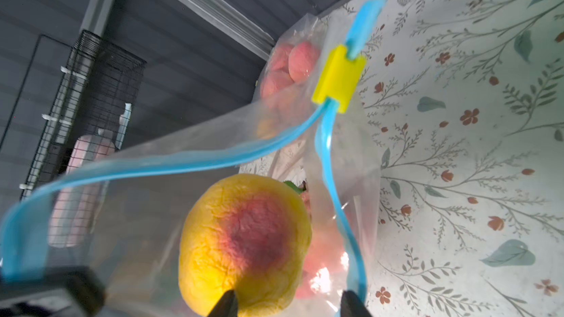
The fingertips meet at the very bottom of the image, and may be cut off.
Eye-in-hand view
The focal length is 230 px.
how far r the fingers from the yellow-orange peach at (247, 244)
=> 2.9 cm from the fingertips.
